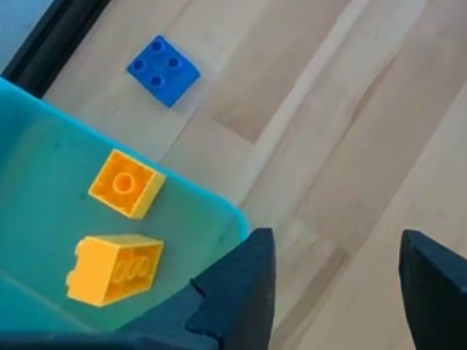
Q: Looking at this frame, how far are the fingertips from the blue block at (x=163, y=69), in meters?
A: 0.217
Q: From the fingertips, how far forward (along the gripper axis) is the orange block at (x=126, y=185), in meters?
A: 0.161
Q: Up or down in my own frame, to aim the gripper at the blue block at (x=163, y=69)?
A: up
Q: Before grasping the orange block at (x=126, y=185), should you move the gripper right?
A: No
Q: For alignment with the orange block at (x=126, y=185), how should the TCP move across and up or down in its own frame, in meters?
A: left by 0.119, down by 0.045
